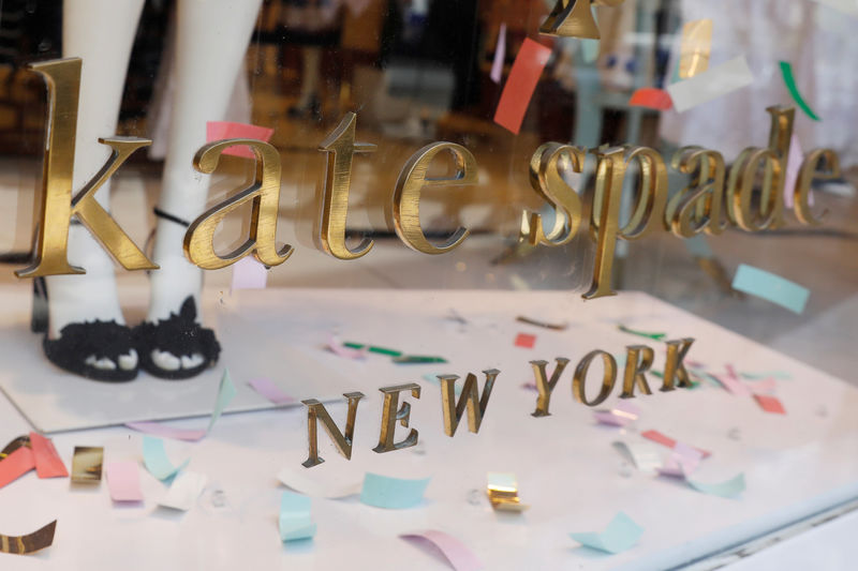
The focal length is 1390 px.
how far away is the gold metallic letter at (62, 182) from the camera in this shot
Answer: Approximately 117.5 cm.
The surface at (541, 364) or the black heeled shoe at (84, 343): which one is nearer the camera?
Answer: The black heeled shoe at (84, 343) is closer.
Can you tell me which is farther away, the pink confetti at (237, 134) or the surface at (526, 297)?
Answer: I'd go with the surface at (526, 297).
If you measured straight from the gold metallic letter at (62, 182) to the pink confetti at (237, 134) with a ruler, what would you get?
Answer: Estimated: 16.4 cm.
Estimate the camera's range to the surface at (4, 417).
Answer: Roughly 128.0 cm from the viewpoint.
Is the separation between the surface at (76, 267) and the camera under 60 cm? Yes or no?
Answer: No
